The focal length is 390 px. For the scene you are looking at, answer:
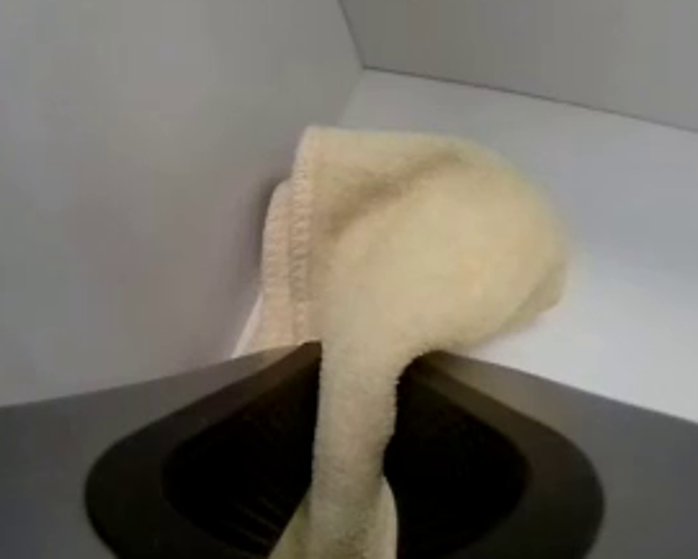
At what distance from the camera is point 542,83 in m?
0.135

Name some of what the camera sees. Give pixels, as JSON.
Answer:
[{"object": "pale yellow cloth", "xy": [413, 243]}]

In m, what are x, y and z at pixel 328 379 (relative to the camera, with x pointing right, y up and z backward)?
(-0.005, -0.027, -0.107)

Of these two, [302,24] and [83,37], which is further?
[302,24]

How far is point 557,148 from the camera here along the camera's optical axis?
0.141m

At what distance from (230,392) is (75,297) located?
0.042m

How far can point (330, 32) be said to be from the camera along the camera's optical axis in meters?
0.133

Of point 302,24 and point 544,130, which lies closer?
point 302,24

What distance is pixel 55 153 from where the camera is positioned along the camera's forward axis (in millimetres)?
64

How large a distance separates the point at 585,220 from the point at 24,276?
0.561ft

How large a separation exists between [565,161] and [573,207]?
0.066ft

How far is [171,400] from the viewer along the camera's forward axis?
0.075 metres

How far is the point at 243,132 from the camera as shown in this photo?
11.3 cm

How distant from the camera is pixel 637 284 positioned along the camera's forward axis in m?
0.127

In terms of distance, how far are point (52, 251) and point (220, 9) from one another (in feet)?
0.236

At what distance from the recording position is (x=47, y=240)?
7.0cm

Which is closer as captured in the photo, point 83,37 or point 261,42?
point 83,37

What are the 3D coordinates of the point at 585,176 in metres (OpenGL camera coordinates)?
(0.095, 0.036, -0.136)
